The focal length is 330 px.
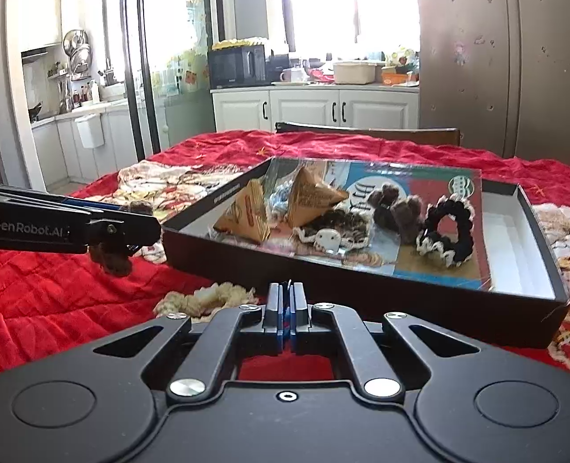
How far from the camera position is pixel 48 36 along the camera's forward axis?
2.558 metres

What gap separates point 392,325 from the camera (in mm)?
83

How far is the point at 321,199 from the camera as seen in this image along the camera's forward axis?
0.961 ft

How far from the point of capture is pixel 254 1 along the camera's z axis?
1980mm

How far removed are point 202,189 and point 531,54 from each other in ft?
4.376

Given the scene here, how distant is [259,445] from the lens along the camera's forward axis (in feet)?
0.145

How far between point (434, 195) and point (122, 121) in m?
2.599

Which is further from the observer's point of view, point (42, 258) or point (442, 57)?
point (442, 57)

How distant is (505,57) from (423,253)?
4.090ft

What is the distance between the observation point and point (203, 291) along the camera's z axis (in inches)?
9.32

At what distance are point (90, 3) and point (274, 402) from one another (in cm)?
443.0

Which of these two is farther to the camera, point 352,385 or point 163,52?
point 163,52

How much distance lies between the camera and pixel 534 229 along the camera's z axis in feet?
0.773

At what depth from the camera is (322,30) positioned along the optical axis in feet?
6.524

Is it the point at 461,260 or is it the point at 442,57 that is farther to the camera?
the point at 442,57

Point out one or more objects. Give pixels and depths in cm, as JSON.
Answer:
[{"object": "beige scrunchie", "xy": [204, 298], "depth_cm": 23.2}]

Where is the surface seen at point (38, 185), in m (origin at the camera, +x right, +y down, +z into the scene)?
(-1.102, -0.185, 1.166)

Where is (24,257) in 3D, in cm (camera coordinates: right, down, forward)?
(-31.2, 3.7, 30.6)
